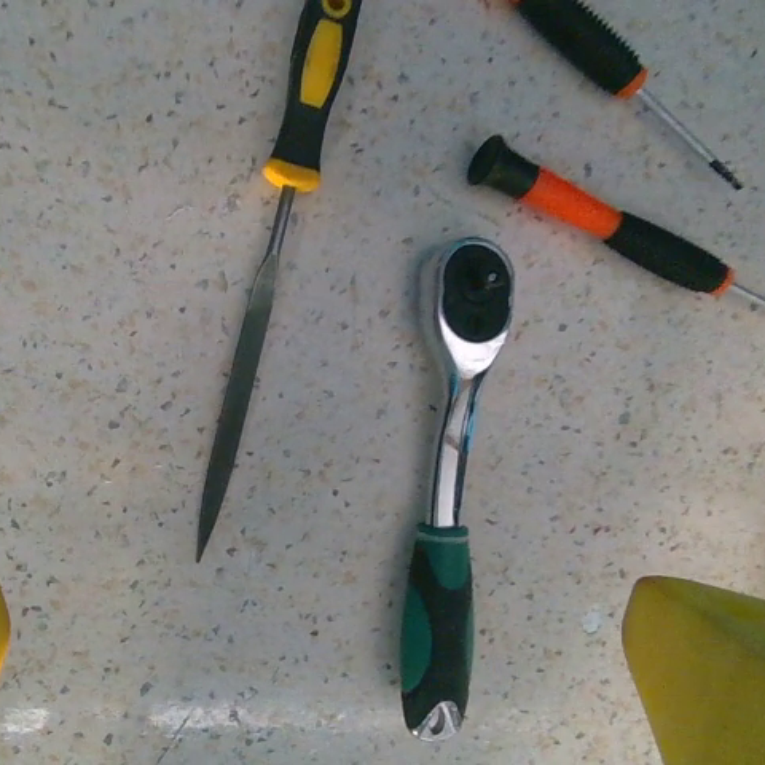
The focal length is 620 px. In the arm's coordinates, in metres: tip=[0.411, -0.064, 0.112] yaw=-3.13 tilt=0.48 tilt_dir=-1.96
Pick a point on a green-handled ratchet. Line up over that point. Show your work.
Green-handled ratchet: at (448, 528)
Where the gripper would land: (249, 484)
Error right in the image ≈ 0.061 m
Error up in the image ≈ -0.013 m
Image right, in the arm's axes = (cos(yaw), sin(yaw)) = (cos(-3.13), sin(-3.13)) = (-1.000, -0.012)
Image up, in the arm's axes = (-sin(yaw), cos(yaw)) = (0.012, -1.000)
Move = error right × image right + error up × image up = 0.061 × (-1.000, -0.012) + (-0.013) × (0.012, -1.000) = (-0.061, 0.012) m
Target = tip + move = (0.411, -0.064) + (-0.061, 0.012) = (0.350, -0.052) m
Distance to move = √((-0.061)² + 0.012²) = 0.062 m
Lined up before moving (within 0.02 m)? 0.062 ≥ 0.02, so no
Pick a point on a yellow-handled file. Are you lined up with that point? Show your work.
Yellow-handled file: at (249, 367)
Where the gripper would land: (249, 484)
Error right in the image ≈ 0.000 m
Error up in the image ≈ 0.036 m
Image right, in the arm's axes = (cos(yaw), sin(yaw)) = (cos(-3.13), sin(-3.13)) = (-1.000, -0.012)
Image up, in the arm's axes = (-sin(yaw), cos(yaw)) = (0.012, -1.000)
Move = error right × image right + error up × image up = 0.000 × (-1.000, -0.012) + 0.036 × (0.012, -1.000) = (0.000, -0.036) m
Target = tip + move = (0.411, -0.064) + (0.000, -0.036) = (0.411, -0.100) m
Distance to move = √(0.000² + (-0.036)²) = 0.036 m
Lined up (within 0.02 m)? 0.036 ≥ 0.02, so no
